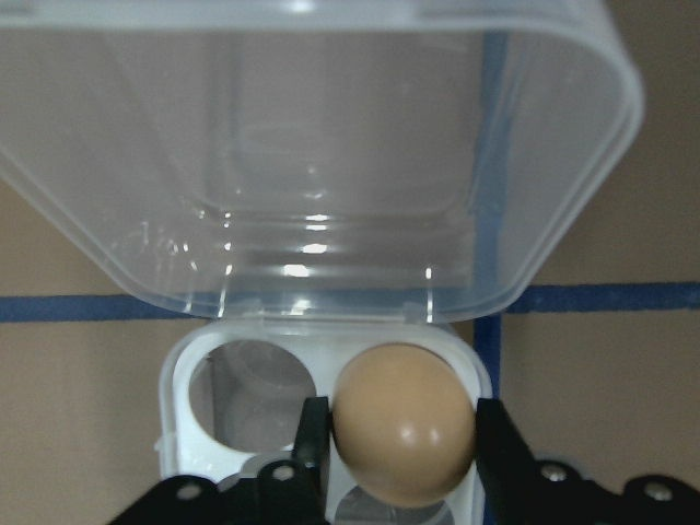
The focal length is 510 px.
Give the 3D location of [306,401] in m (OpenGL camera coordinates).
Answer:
(-0.014, -0.040, -0.146)

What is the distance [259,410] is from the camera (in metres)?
0.174

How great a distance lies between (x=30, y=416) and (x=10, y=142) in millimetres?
104

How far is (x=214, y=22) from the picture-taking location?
0.528 feet

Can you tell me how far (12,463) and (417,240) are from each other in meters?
0.182

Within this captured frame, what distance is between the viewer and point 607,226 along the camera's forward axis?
174mm

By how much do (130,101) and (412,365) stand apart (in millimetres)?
124

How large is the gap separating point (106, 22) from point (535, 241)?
0.509 feet

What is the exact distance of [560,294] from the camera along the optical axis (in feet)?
0.589

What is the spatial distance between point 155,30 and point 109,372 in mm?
123

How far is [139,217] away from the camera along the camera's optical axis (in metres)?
0.179

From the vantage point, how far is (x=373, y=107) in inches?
6.59

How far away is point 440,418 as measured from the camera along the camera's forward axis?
0.132m

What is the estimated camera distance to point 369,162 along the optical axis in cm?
17.1

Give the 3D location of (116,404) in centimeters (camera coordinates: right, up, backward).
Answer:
(-9.1, -5.4, -19.4)

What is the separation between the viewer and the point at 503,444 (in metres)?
0.123

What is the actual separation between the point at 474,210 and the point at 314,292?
2.45 inches

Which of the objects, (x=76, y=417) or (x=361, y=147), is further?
(x=76, y=417)

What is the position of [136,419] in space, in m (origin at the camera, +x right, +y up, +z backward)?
(-0.084, -0.060, -0.195)
